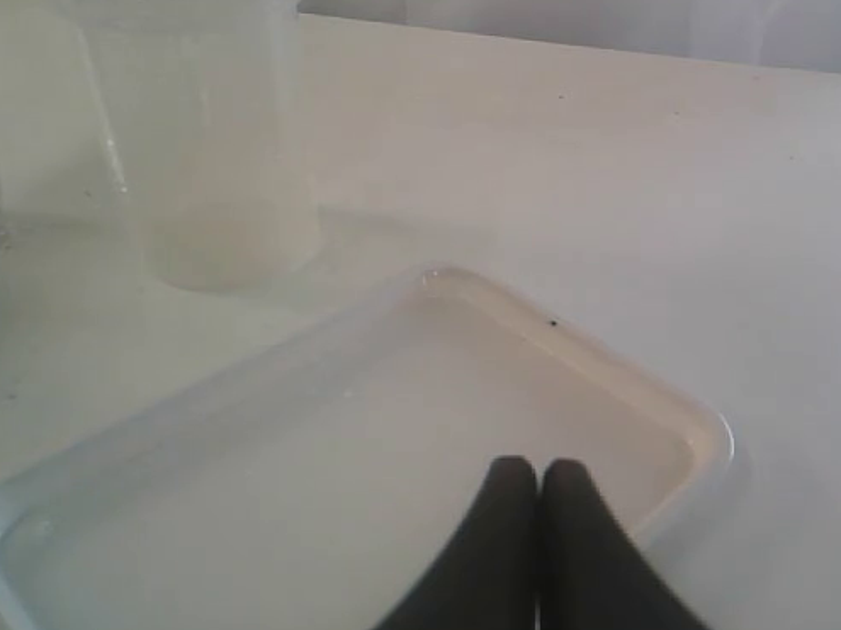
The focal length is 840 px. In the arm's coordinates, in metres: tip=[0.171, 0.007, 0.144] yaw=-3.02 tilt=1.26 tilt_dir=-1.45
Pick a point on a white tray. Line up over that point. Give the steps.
White tray: at (189, 561)
Going straight down, the gripper lands: below the image
Error right in the image: about -0.104 m
Error up in the image: about 0.089 m
Image right, in the arm's axes = (cos(yaw), sin(yaw)) = (cos(-3.02), sin(-3.02)) = (-0.993, -0.121)
Image up, in the arm's axes = (-sin(yaw), cos(yaw)) = (0.121, -0.993)
Move = error right * image right + error up * image up = -0.104 * (-0.993, -0.121) + 0.089 * (0.121, -0.993) = (0.114, -0.076) m
Goal = tip + move = (0.171, 0.007) + (0.114, -0.076) = (0.285, -0.069) m
Distance to move = sqrt(0.114^2 + (-0.076)^2) = 0.137 m
Lined up already (within 0.02 m)? 0.137 >= 0.02, so no
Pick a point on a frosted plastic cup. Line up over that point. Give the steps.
Frosted plastic cup: at (186, 29)
Going straight down, the gripper lands: below the image
Error right in the image: about -0.123 m
Error up in the image: about 0.227 m
Image right, in the arm's axes = (cos(yaw), sin(yaw)) = (cos(-3.02), sin(-3.02)) = (-0.993, -0.121)
Image up, in the arm's axes = (-sin(yaw), cos(yaw)) = (0.121, -0.993)
Move = error right * image right + error up * image up = -0.123 * (-0.993, -0.121) + 0.227 * (0.121, -0.993) = (0.150, -0.211) m
Goal = tip + move = (0.171, 0.007) + (0.150, -0.211) = (0.321, -0.204) m
Distance to move = sqrt(0.150^2 + (-0.211)^2) = 0.259 m
Lined up already (within 0.02 m)? 0.259 >= 0.02, so no
